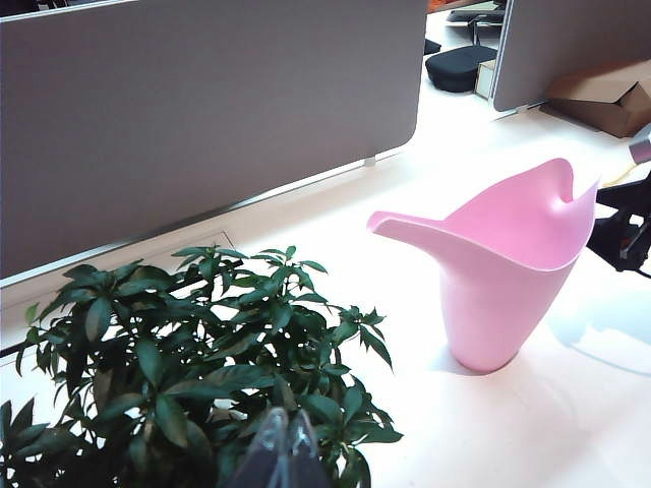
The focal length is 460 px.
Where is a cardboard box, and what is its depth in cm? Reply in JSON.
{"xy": [608, 96], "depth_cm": 91.3}
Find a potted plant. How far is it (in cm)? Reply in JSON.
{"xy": [170, 365], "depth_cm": 20.7}
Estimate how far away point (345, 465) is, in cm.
20.1
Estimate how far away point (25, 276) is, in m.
0.704
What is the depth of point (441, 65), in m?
1.151
